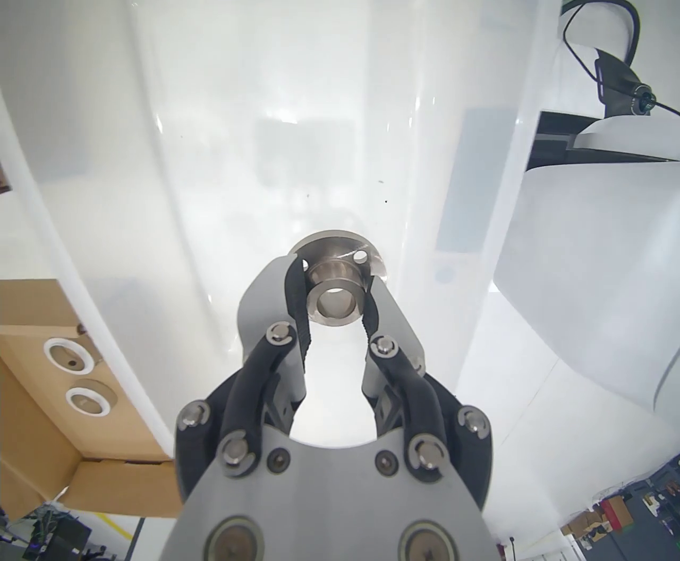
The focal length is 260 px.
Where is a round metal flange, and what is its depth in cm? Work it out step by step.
Pixel: (341, 260)
Edge pixels: (328, 231), (355, 320)
Span in the image = √((355 − 328)² + (320 − 231)²) = 93 px
True span ≈ 4.8 cm
Depth = focal length × true span ÷ span in the image = 260 × 4.8 ÷ 93 = 13.4 cm
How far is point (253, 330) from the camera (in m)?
0.10
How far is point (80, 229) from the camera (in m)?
0.19
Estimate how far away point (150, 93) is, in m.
0.15
